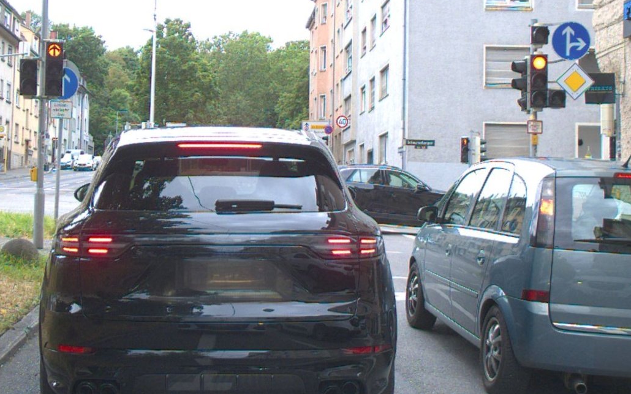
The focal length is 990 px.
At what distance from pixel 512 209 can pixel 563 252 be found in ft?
2.73

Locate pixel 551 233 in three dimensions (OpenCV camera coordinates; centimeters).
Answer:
(149, 22, 644)

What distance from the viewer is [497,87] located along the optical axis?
36833 mm

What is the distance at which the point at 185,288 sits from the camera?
4869 mm

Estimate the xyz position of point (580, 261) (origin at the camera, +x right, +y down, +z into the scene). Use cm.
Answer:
(165, 38, 639)

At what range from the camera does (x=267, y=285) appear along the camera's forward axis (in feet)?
16.1

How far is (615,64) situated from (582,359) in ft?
40.7

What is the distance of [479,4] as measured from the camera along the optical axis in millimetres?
36822

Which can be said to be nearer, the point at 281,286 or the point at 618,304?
the point at 281,286

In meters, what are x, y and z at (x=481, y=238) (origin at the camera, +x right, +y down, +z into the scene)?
(1.23, 0.29, 7.57)

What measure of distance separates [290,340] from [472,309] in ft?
11.0

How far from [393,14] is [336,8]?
20738 mm

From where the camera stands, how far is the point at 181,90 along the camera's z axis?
6427 centimetres

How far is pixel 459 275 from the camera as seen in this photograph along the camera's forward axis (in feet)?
26.0

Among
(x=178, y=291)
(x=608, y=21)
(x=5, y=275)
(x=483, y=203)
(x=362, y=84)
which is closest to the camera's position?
(x=178, y=291)

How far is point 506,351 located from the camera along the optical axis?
675cm

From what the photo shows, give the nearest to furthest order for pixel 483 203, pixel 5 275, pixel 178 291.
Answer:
pixel 178 291
pixel 483 203
pixel 5 275

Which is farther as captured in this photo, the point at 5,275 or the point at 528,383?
the point at 5,275

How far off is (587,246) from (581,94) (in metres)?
9.91

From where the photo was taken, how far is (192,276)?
4824 millimetres

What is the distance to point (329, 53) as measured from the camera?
210ft

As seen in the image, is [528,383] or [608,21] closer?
[528,383]

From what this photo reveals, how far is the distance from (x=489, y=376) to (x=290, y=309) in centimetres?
243
